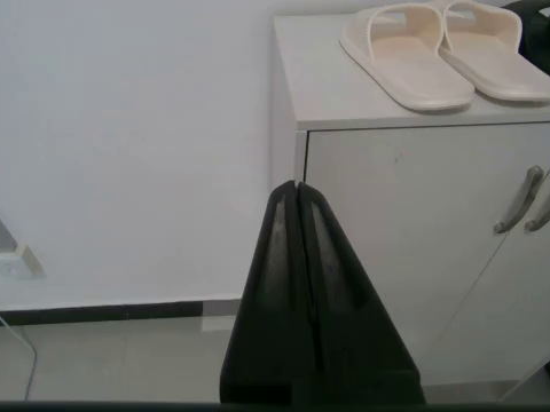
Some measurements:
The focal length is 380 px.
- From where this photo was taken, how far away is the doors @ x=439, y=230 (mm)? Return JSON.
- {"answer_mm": 435}
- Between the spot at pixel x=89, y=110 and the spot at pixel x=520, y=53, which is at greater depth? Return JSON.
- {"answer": "spot at pixel x=89, y=110"}
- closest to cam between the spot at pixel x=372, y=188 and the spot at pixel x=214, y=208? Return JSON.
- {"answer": "spot at pixel x=372, y=188"}
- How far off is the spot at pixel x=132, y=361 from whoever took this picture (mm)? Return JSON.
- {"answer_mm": 924}
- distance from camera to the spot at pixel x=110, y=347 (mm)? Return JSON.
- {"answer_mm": 945}
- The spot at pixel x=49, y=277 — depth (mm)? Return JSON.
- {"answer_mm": 862}
